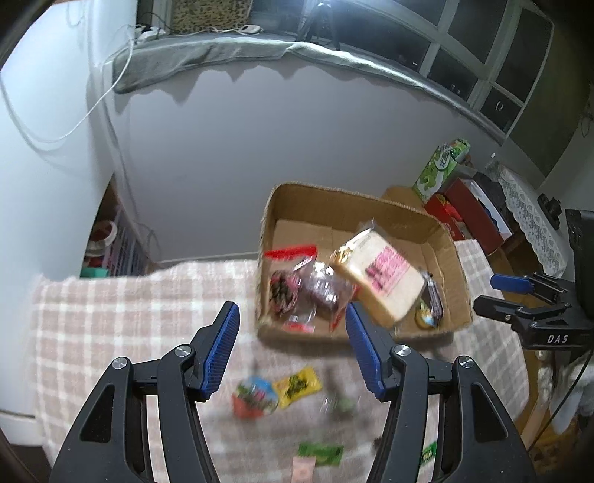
- deeper of the surface at (340, 204) and the surface at (262, 249): The surface at (340, 204).
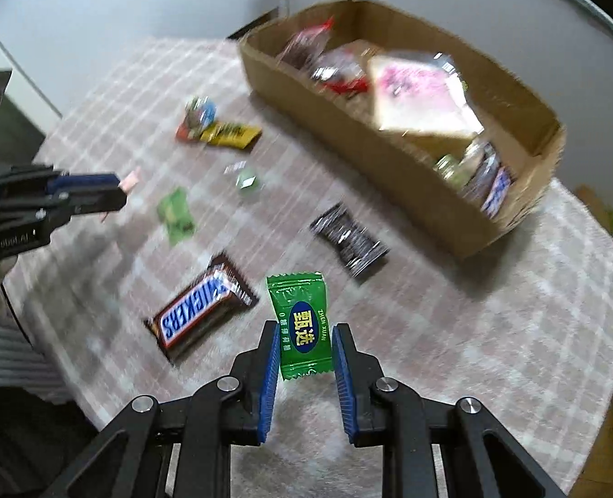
- deeper of the surface at (389, 94) and the surface at (222, 382): The surface at (389, 94).
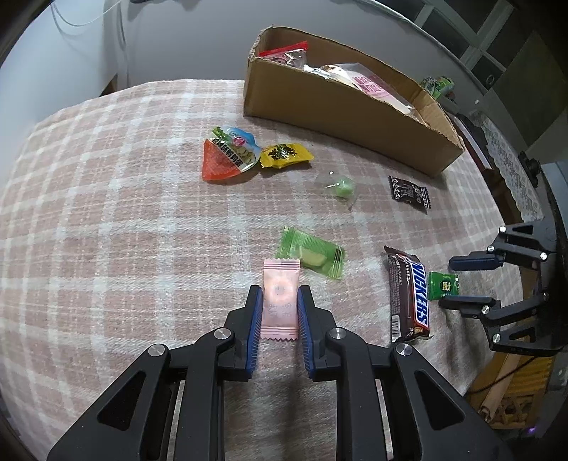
- deeper of the surface at (309, 236) and the surface at (447, 259): The surface at (447, 259).
